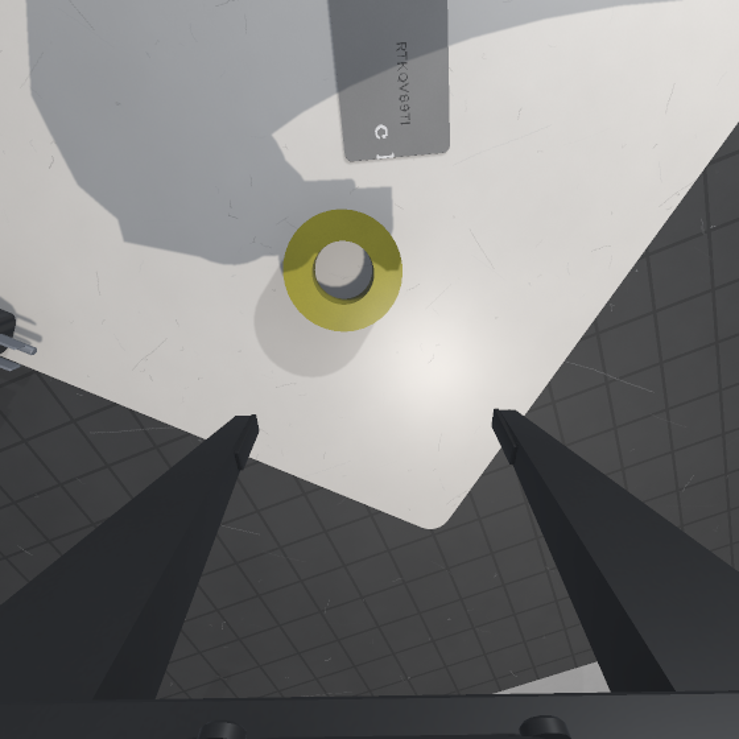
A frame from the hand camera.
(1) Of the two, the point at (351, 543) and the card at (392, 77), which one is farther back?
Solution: The point at (351, 543)
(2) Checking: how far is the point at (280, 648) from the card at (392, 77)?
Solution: Around 40.2 centimeters
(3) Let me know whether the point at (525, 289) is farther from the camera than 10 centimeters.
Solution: Yep
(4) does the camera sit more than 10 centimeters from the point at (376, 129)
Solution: Yep
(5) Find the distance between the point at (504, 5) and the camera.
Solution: Around 17.8 centimeters
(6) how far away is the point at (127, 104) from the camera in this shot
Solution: Around 18.3 centimeters
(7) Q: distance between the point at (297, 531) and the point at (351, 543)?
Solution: Around 4.1 centimeters
